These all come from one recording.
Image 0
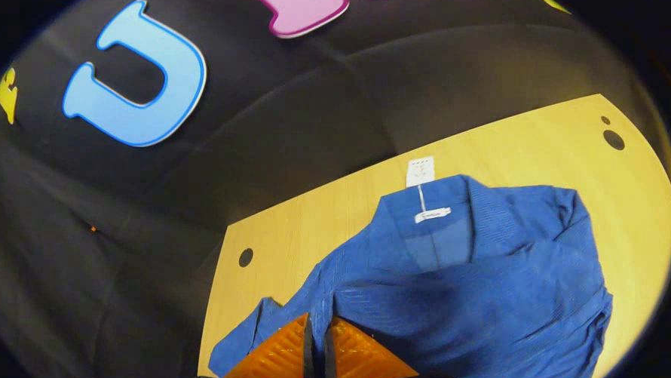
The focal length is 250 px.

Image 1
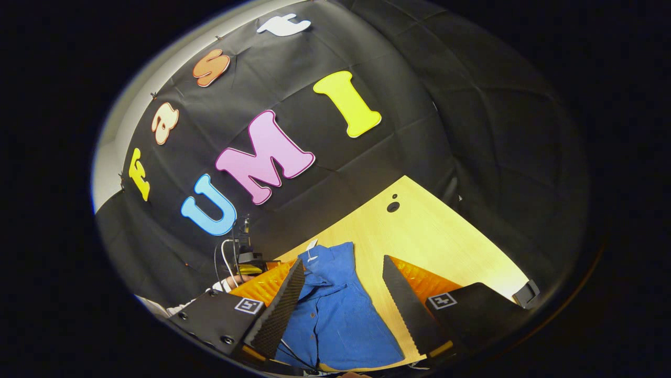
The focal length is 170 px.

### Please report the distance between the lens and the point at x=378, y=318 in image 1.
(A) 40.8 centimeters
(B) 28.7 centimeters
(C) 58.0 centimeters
B

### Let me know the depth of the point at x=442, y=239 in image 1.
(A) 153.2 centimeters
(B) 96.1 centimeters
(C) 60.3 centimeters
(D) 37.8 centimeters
D

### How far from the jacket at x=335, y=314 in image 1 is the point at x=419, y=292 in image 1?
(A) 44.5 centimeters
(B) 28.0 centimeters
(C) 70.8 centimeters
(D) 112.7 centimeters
A

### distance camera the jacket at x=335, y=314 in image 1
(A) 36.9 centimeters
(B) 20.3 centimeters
A

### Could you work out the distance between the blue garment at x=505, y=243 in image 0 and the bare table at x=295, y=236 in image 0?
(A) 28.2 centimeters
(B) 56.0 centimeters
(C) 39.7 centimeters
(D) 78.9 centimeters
C

